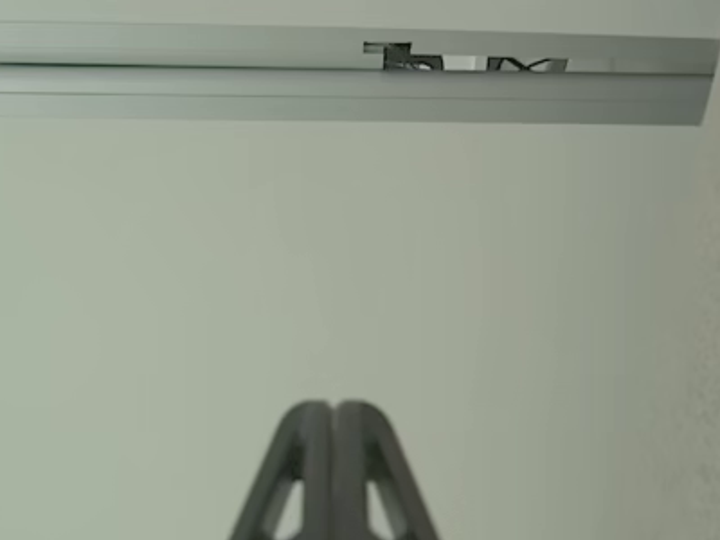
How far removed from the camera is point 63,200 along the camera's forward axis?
0.732 metres

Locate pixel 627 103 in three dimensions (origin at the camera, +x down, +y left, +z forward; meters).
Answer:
(-0.125, -0.201, 0.689)

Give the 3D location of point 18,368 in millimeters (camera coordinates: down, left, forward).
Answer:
(90, 316, 812)

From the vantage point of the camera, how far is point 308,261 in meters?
0.754

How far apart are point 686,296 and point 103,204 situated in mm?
499

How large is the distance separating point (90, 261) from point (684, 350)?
530mm

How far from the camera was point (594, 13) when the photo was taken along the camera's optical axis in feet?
2.169

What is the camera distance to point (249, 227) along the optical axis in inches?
29.13

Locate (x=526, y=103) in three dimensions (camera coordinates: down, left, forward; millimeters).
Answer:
(-125, -126, 691)

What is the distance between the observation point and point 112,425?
842 millimetres

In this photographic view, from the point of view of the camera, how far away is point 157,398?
0.826 metres

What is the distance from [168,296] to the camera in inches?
30.41

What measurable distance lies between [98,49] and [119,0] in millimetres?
42

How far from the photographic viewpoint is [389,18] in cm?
66.5

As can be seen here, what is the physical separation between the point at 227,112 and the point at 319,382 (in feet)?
0.845

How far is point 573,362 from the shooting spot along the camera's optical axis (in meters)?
0.800
